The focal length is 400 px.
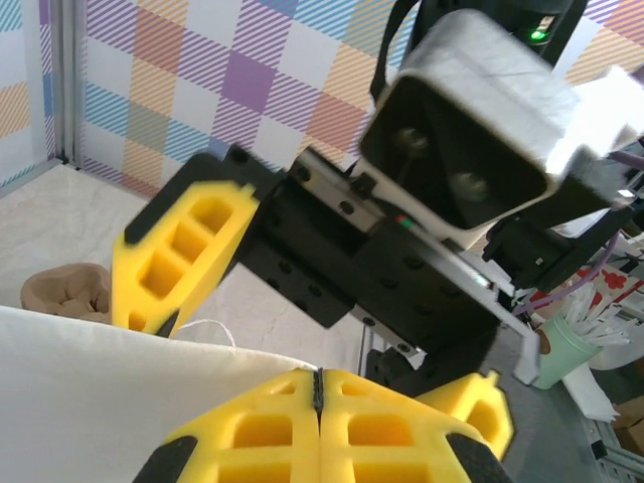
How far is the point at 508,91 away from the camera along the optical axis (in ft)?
0.279

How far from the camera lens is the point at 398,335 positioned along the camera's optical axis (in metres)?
0.169

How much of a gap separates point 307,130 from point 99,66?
42.4cm

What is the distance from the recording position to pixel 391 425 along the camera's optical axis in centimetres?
6.9

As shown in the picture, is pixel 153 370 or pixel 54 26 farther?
pixel 54 26

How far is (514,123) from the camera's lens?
0.277 feet

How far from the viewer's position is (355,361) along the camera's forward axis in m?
0.728

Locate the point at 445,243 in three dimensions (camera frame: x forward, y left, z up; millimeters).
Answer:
(143, -47, 0)

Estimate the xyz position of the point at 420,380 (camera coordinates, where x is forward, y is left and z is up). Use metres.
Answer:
(0.149, -0.039, -0.052)

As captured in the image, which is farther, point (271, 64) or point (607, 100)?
point (271, 64)

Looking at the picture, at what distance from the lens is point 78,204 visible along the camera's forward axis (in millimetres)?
751

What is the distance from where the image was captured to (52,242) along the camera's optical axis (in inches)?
26.30

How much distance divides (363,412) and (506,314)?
3.46 inches

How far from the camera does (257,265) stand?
17.4 cm

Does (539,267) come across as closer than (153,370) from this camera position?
No

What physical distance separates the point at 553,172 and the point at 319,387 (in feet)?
0.224

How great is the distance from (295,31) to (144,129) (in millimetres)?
379

